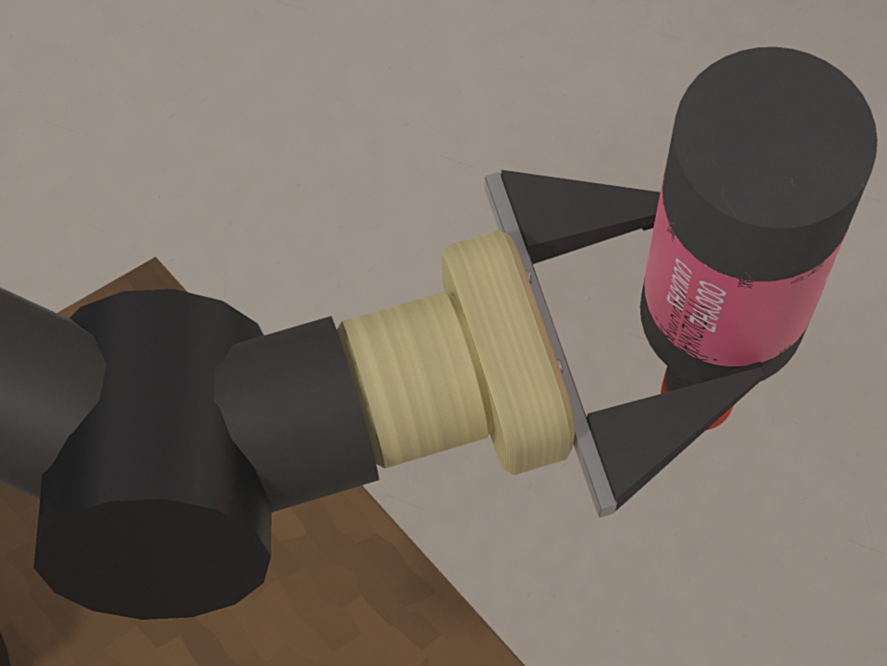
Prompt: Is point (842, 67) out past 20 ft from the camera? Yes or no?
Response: no

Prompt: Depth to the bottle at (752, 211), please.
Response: 1.9 ft

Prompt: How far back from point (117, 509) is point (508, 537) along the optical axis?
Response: 4.5 ft

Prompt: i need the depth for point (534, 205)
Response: 2.3 ft

